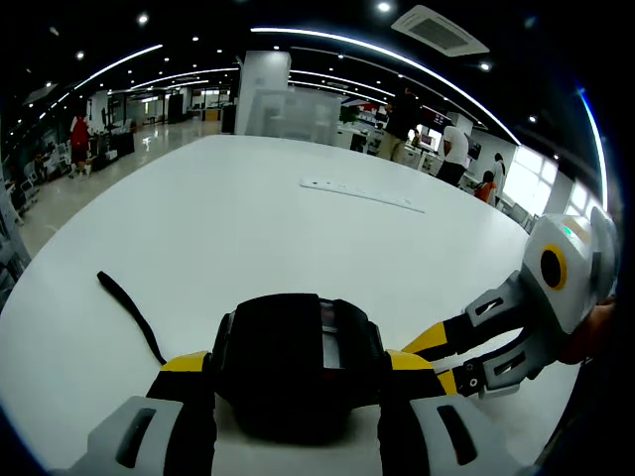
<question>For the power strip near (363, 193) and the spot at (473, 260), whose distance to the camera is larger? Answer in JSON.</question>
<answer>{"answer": "power strip near (363, 193)"}</answer>
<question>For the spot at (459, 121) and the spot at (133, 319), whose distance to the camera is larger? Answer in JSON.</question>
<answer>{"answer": "spot at (459, 121)"}</answer>
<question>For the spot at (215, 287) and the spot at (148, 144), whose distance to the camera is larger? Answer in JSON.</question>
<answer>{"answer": "spot at (148, 144)"}</answer>
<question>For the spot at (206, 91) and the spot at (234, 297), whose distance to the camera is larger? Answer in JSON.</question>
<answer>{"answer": "spot at (206, 91)"}</answer>
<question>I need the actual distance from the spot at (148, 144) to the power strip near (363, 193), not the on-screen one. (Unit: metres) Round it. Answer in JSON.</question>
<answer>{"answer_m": 4.79}</answer>
